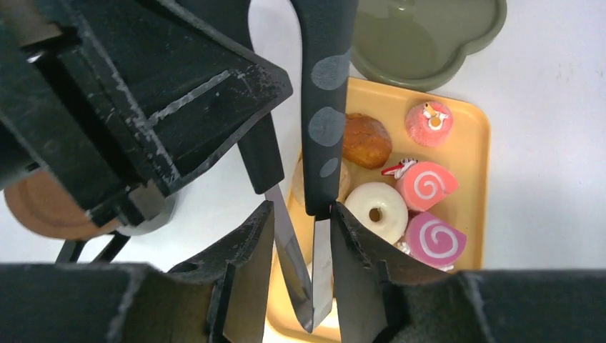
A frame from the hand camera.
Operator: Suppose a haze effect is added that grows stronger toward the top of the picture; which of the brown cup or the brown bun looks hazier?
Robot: The brown bun.
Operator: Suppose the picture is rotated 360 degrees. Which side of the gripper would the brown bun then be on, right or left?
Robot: Right.
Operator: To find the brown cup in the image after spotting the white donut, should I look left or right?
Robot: Left.
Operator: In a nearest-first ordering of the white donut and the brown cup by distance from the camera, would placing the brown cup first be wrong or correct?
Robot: Correct.
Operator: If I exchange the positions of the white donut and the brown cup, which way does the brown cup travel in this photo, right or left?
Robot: Right.
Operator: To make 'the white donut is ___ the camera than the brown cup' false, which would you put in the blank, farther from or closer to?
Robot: Closer to.
